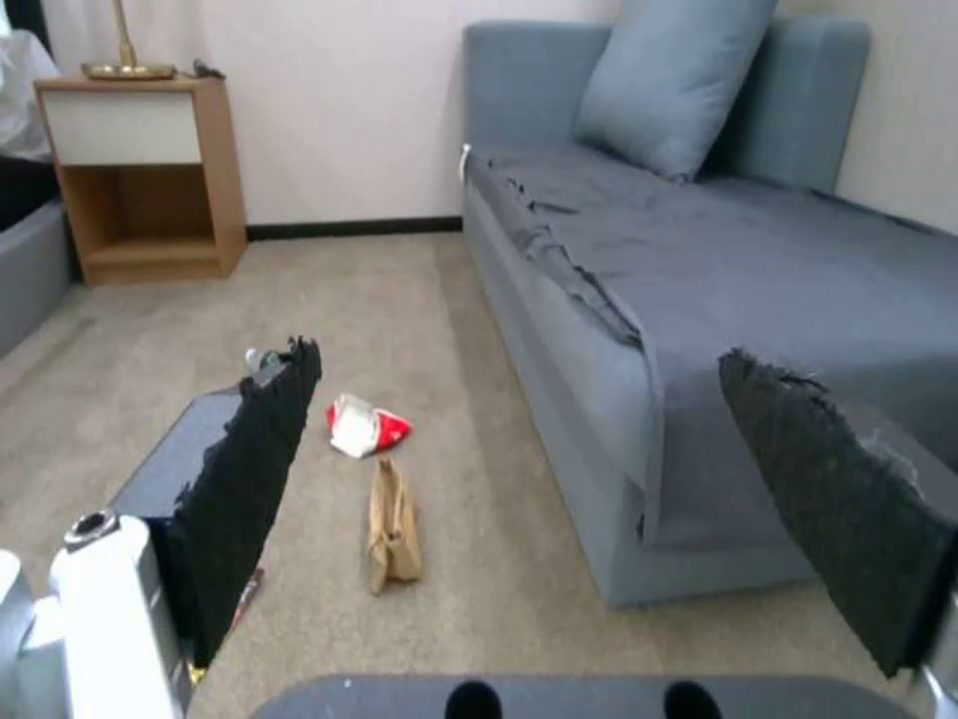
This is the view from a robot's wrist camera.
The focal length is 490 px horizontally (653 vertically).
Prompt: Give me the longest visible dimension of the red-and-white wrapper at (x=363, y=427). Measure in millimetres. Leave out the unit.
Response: 145

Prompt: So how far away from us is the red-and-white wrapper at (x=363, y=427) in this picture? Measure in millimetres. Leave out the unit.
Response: 929

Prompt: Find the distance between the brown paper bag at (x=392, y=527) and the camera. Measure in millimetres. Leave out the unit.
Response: 740

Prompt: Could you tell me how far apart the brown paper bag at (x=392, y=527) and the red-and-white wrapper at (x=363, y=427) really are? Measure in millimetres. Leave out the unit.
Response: 230

